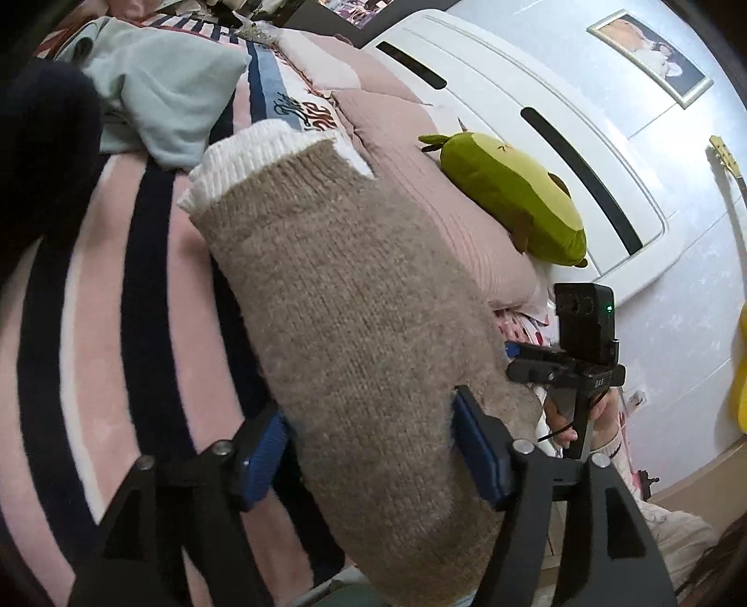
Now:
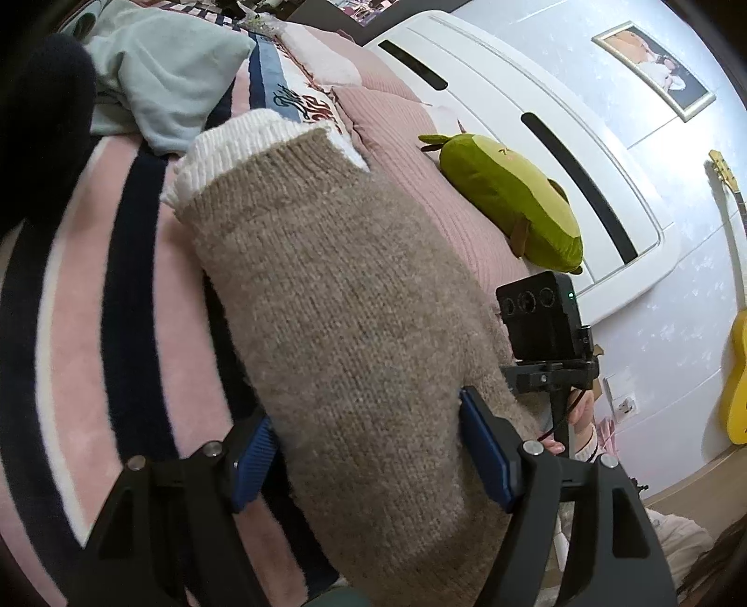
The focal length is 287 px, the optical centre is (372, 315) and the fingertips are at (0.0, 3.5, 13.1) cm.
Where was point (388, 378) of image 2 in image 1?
[389, 368]
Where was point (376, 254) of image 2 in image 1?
[379, 257]
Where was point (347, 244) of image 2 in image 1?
[353, 249]
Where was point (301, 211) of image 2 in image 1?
[312, 218]
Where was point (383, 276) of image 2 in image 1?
[385, 277]
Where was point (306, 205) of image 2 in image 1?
[316, 213]
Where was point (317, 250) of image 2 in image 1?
[326, 254]
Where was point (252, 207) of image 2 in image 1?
[266, 214]
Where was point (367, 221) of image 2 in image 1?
[371, 226]
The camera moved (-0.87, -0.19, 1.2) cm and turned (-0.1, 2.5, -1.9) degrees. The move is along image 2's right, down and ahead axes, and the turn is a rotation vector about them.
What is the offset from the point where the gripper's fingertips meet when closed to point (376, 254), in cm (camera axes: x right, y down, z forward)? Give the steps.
In image 1: (379, 257)
Lens distortion: small
With the camera's turn undone = (379, 257) rotated by (0.1, -2.5, 1.9) degrees = (368, 257)
Disparity in x = 368 - 376 = -8 px, too small to triangulate
Estimated depth ≈ 11.5 cm
Right of the camera = (x - centre x) × depth / focal length = (376 - 372) × 11.5 / 287 = 0.2 cm
Down from the camera = (y - centre y) × depth / focal length = (254 - 315) × 11.5 / 287 = -2.4 cm
From the fingertips = (right, down, depth) - fingertips = (0.2, -2.4, 11.5) - (0.0, 3.5, 13.1) = (0.2, -5.9, -1.6) cm
Between the fingers? no
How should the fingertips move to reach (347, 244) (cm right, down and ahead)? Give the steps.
In image 1: (353, 249)
Lens distortion: small
With the camera's turn undone = (353, 249) rotated by (0.1, -2.5, 1.9) degrees = (343, 247)
Disparity in x = 343 - 347 = -4 px, too small to triangulate
Estimated depth ≈ 11.4 cm
Right of the camera = (x - centre x) × depth / focal length = (347 - 372) × 11.4 / 287 = -1.0 cm
Down from the camera = (y - centre y) × depth / focal length = (244 - 315) × 11.4 / 287 = -2.8 cm
From the fingertips = (right, down, depth) - fingertips = (-1.0, -2.8, 11.4) - (0.0, 3.5, 13.1) = (-1.0, -6.3, -1.7) cm
Between the fingers? no
